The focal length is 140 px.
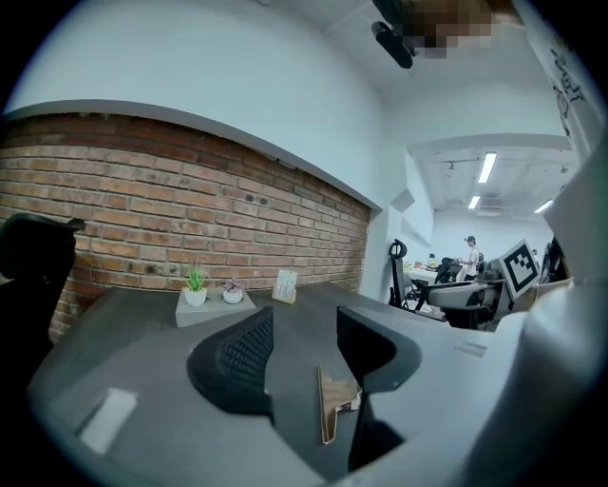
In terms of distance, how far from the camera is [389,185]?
3.805ft

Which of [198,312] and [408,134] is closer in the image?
[198,312]

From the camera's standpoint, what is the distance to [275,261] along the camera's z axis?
2.433 ft

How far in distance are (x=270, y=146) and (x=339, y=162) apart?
1.441 feet

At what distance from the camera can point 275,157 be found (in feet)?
2.22

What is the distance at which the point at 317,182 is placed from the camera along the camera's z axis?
87.2 cm

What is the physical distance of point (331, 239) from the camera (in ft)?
3.25

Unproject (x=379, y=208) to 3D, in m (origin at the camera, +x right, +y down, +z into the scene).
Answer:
(0.676, -0.293, 1.203)

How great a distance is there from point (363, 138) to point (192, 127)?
1134 millimetres

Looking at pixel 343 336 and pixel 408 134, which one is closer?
pixel 343 336

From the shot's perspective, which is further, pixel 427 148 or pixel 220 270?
pixel 427 148

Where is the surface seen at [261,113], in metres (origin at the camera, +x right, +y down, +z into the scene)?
(-0.181, -0.537, 0.475)

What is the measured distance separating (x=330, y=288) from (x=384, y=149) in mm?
1421

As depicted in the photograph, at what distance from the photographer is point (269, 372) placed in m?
0.24

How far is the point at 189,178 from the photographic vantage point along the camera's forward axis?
18.02 inches

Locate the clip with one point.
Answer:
(334, 401)

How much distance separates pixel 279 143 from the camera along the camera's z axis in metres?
0.54

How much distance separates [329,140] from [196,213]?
0.78 meters
